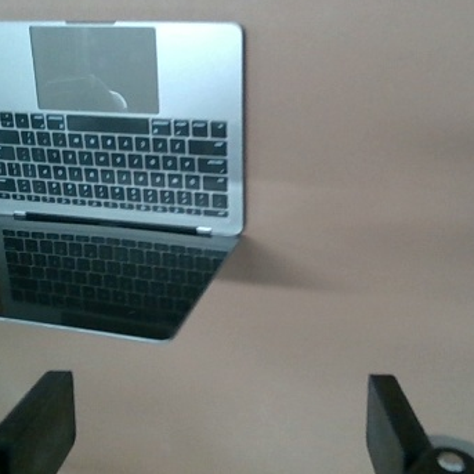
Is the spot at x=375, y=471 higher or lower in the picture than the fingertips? Lower.
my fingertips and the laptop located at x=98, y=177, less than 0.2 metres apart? No.
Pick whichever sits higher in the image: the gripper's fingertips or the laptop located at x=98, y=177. The laptop located at x=98, y=177.
